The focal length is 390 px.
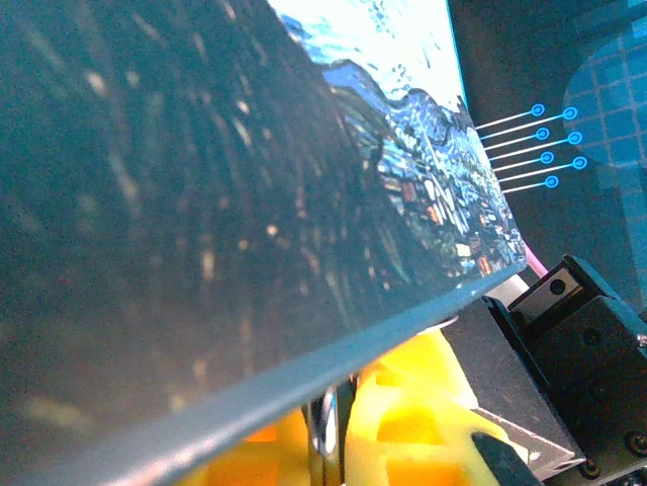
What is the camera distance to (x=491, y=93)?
0.63m

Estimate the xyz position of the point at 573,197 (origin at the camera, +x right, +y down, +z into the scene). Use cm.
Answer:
(36.7, -6.5, 57.2)

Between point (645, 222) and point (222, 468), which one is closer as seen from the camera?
point (222, 468)

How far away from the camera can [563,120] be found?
57.6cm

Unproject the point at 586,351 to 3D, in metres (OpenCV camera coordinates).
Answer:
(0.087, 0.036, 0.128)

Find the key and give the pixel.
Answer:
(327, 434)

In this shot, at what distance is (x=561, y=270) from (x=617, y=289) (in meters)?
0.52

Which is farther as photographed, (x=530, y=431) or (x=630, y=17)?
(x=630, y=17)

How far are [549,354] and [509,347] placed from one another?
0.03 metres

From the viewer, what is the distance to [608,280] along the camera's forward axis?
553 mm

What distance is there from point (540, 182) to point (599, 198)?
8.1cm

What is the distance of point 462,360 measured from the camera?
0.10 meters

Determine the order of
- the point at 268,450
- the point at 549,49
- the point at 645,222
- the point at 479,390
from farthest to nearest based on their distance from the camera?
the point at 549,49, the point at 645,222, the point at 479,390, the point at 268,450

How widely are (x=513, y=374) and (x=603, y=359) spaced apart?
0.111 feet

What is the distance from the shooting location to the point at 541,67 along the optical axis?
0.59 metres

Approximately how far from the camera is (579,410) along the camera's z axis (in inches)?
5.05

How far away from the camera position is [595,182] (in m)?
0.56

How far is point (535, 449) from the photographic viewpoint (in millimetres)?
106
